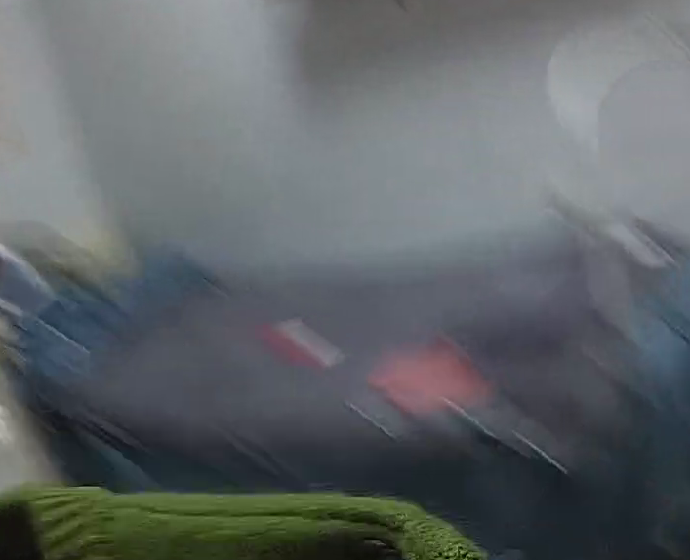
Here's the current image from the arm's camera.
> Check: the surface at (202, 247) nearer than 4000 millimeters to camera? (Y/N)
Y
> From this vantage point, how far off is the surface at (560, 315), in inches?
That's 38.0 inches.
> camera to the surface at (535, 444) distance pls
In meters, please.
Roughly 0.865 meters from the viewpoint.
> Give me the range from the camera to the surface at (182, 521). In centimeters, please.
15.7 centimeters from the camera.
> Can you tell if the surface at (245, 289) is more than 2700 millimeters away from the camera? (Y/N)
N
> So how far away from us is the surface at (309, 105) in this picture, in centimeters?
Approximately 181.9 centimeters.
